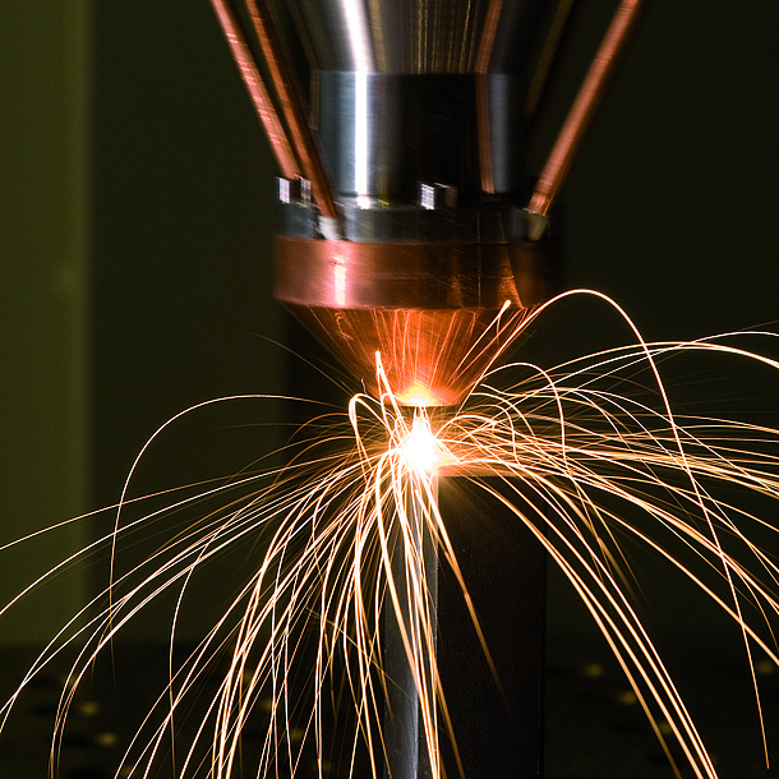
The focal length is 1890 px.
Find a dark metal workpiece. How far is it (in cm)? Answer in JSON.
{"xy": [460, 650], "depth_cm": 46.5}
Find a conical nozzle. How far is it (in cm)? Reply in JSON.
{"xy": [414, 308], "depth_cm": 39.0}
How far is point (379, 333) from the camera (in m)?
0.399
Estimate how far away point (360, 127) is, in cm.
39.4
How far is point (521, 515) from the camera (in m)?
0.466
